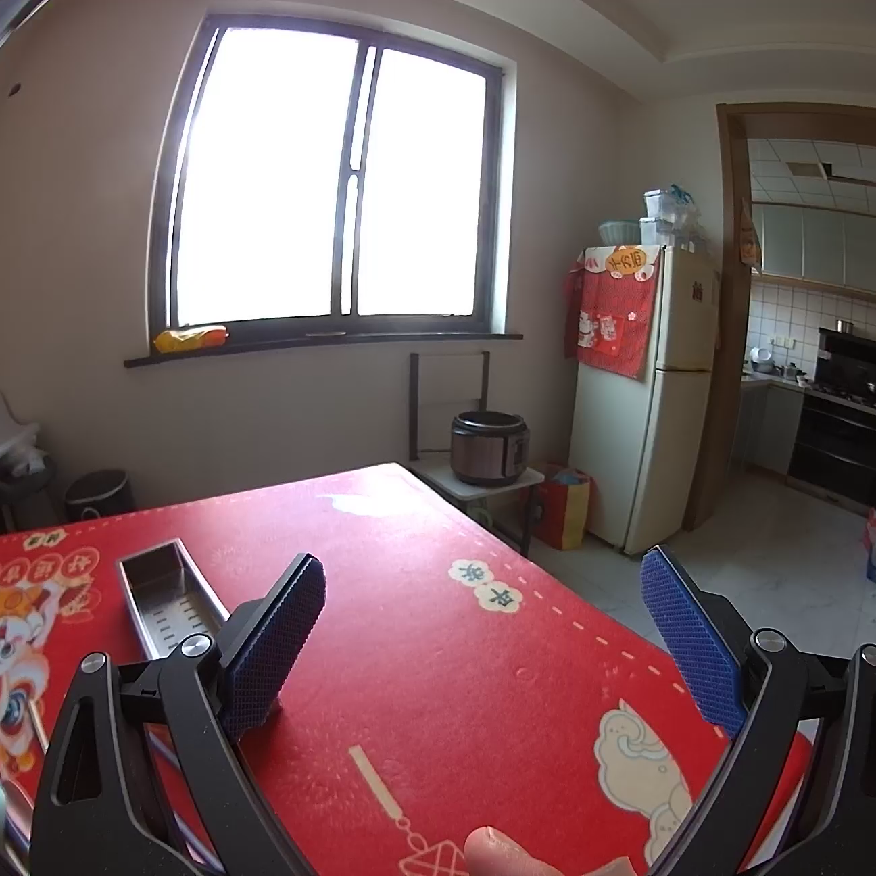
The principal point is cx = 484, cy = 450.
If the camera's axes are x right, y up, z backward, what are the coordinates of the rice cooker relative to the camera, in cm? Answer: (4.4, 0.9, -138.2)
